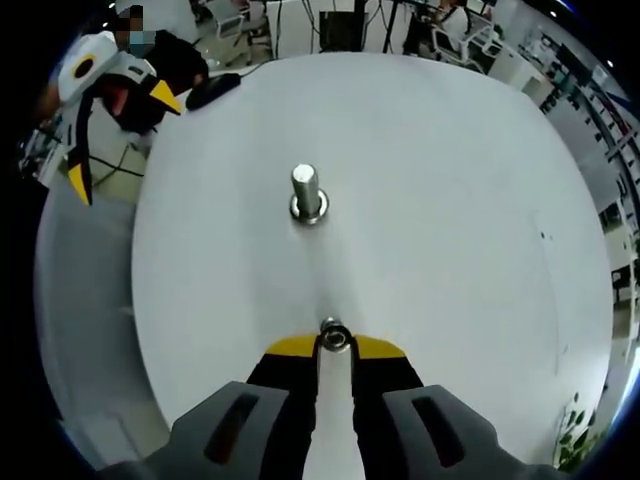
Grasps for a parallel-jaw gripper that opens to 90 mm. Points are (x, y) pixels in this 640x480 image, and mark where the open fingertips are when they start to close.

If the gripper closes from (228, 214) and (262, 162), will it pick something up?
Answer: No

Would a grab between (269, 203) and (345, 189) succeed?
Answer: Yes

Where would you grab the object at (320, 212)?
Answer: [[287, 191], [328, 194]]

